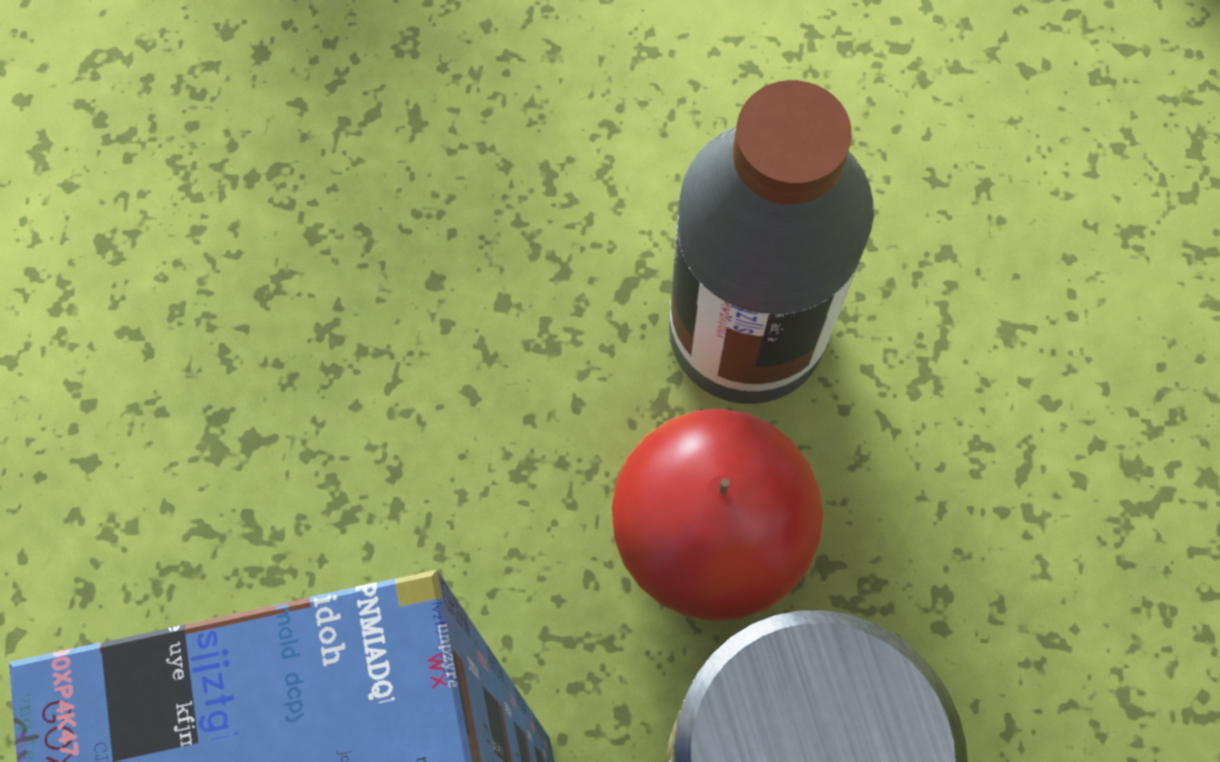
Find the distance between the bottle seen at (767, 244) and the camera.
Around 38.7 centimetres
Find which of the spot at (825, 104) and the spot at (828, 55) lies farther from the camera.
The spot at (828, 55)
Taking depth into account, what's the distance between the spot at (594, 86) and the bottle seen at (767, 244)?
Around 17.5 centimetres
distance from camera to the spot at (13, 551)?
Around 48.2 centimetres
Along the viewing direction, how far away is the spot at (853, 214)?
Around 39.4 centimetres
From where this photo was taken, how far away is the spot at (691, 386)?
Around 49.8 centimetres
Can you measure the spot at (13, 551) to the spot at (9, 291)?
Around 9.7 centimetres
